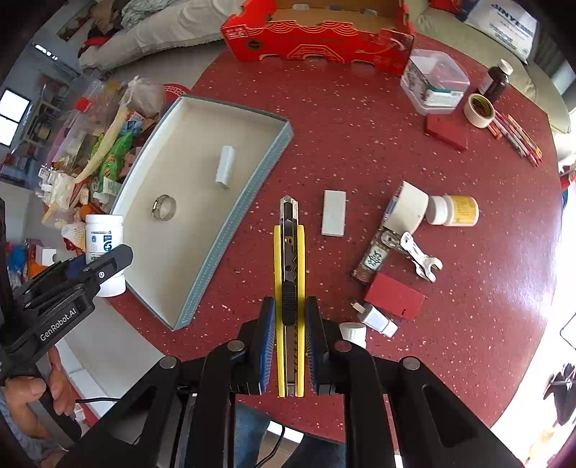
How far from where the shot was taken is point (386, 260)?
0.759ft

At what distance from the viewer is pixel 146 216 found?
0.945ft

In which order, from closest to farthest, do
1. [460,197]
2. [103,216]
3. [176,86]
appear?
[103,216]
[460,197]
[176,86]

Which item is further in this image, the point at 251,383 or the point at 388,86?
the point at 388,86

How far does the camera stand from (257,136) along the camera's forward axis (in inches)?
10.45

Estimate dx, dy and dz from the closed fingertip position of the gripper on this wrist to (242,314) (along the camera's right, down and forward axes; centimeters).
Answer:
(-5.8, 4.6, 12.5)

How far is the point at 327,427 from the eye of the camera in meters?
0.220

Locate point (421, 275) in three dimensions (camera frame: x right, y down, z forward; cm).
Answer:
(14.9, 3.3, 22.0)

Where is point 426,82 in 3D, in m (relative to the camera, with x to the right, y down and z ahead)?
(0.169, -0.203, 0.180)

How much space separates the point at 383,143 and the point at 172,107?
32.1 centimetres

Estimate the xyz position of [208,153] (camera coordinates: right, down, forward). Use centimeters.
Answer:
(-11.5, -13.0, 27.7)

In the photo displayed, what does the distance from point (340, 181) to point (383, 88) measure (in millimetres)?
178

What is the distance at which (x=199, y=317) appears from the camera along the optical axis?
0.263m

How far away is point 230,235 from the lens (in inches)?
10.00

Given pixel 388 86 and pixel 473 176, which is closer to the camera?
pixel 473 176

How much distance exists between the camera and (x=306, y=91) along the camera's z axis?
26.7 cm

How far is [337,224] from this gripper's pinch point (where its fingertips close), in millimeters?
129

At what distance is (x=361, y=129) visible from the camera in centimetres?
24.8

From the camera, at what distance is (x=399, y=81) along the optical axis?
24.3 cm

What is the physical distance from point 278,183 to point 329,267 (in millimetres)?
117

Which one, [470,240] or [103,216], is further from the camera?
[470,240]

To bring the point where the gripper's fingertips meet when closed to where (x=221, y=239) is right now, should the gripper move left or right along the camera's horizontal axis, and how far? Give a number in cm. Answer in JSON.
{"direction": "left", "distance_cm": 7.7}

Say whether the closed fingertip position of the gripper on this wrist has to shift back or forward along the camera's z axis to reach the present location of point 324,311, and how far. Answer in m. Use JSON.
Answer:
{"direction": "forward", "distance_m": 0.109}

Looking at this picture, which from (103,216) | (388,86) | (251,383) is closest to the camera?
(251,383)

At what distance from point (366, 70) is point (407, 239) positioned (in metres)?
0.279

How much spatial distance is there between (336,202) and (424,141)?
15.7 cm

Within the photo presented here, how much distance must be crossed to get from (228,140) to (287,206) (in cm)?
21.4
